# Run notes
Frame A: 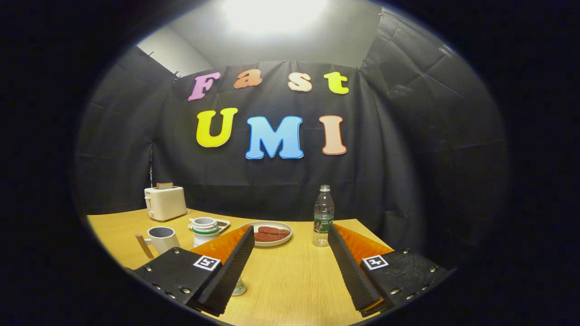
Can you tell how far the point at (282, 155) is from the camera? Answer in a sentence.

As far as I can tell, the point at (282, 155) is 0.905 m from the camera.

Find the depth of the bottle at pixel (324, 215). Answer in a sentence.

From the viewpoint of this photo, the bottle at pixel (324, 215) is 0.411 m away.

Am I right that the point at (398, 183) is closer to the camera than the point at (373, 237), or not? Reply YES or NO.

NO.

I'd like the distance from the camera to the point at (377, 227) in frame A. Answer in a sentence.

The distance from the camera to the point at (377, 227) in frame A comes out to 0.756 m.

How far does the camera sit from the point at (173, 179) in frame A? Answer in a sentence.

Along the camera's viewing axis, the point at (173, 179) in frame A is 0.901 m out.

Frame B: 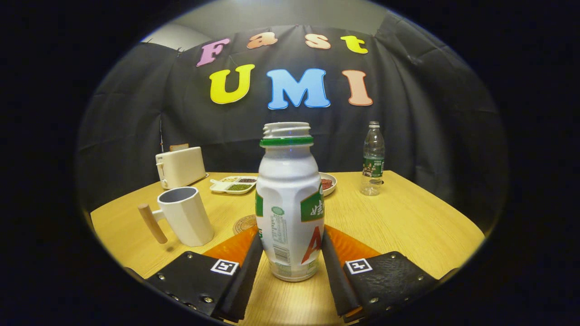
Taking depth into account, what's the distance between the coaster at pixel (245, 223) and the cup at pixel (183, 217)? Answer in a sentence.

A straight line from the coaster at pixel (245, 223) to the cup at pixel (183, 217) would be 0.136 m long.

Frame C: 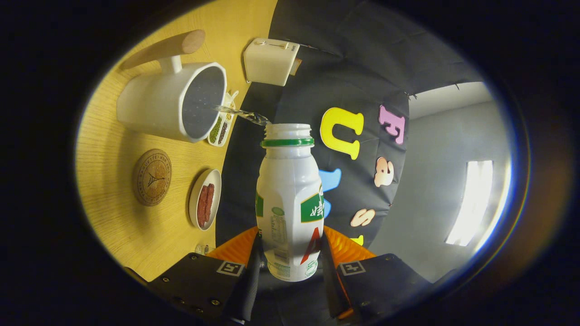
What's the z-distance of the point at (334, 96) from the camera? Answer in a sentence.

The point at (334, 96) appears at a camera distance of 0.881 m.

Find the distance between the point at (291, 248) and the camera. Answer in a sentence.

The distance between the lens and the point at (291, 248) is 0.097 m.

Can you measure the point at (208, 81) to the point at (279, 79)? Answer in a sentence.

The real-world distance between the point at (208, 81) and the point at (279, 79) is approximately 0.685 m.

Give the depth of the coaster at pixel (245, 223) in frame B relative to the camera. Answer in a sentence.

The distance from the camera to the coaster at pixel (245, 223) in frame B comes out to 0.278 m.

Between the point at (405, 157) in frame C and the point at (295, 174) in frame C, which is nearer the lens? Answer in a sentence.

Looking at the point at (295, 174) in frame C and the point at (405, 157) in frame C, what sits nearer the lens is the point at (295, 174) in frame C.

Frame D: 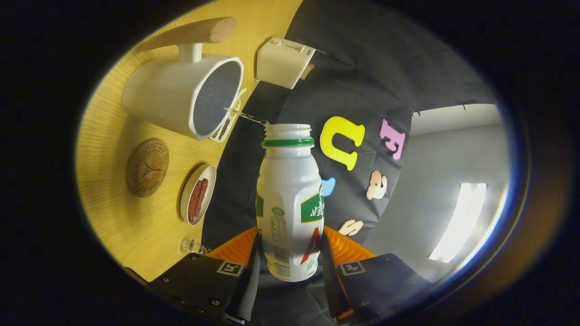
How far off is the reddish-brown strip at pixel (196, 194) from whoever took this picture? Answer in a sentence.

The distance between the lens and the reddish-brown strip at pixel (196, 194) is 0.353 m.

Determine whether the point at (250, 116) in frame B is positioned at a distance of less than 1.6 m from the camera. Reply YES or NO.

YES.

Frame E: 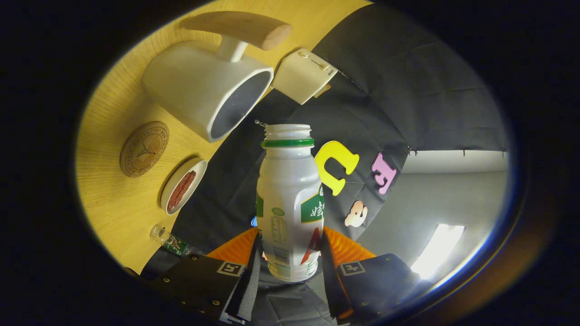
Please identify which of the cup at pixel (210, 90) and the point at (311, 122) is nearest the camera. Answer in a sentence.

Comparing the cup at pixel (210, 90) and the point at (311, 122), the smaller distance from the camera belongs to the cup at pixel (210, 90).

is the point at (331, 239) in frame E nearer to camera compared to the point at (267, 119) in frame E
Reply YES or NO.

YES.

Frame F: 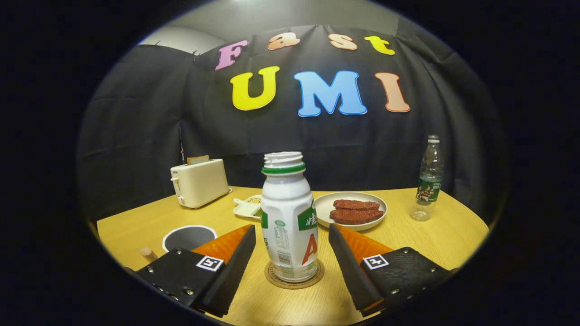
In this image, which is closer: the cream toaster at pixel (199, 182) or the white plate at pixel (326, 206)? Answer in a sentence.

Comparing the cream toaster at pixel (199, 182) with the white plate at pixel (326, 206), the nearer to the camera is the white plate.

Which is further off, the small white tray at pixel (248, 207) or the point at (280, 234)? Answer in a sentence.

Seen from the camera, of the small white tray at pixel (248, 207) and the point at (280, 234) the further one is the small white tray at pixel (248, 207).

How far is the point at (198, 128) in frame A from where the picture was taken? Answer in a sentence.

From where the picture was taken, the point at (198, 128) in frame A is about 0.921 m away.

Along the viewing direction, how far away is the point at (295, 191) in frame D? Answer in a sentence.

From the lens, the point at (295, 191) in frame D is about 0.092 m away.

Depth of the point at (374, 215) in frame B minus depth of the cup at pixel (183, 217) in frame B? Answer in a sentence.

From the viewpoint, the point at (374, 215) in frame B is farther than the cup at pixel (183, 217) in frame B by approximately 0.107 m.

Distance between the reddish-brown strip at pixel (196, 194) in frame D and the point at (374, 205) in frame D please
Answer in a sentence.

Going straight from the reddish-brown strip at pixel (196, 194) in frame D to the point at (374, 205) in frame D covers 1.197 m.

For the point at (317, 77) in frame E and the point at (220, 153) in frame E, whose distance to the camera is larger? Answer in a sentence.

Of the point at (317, 77) in frame E and the point at (220, 153) in frame E, the more remote from the camera is the point at (220, 153) in frame E.

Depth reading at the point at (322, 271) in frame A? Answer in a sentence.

The point at (322, 271) in frame A has a depth from the camera of 0.269 m.

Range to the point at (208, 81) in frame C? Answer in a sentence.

From where the picture was taken, the point at (208, 81) in frame C is about 0.113 m away.

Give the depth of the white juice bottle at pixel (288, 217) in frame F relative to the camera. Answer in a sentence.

The z-distance from the camera to the white juice bottle at pixel (288, 217) in frame F is 0.119 m.

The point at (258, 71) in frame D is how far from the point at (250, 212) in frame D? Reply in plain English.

Straight-line distance, the point at (250, 212) in frame D to the point at (258, 71) in frame D: 0.877 m.

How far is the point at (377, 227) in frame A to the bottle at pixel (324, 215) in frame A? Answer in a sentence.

distance from the point at (377, 227) in frame A to the bottle at pixel (324, 215) in frame A is roughly 0.619 m

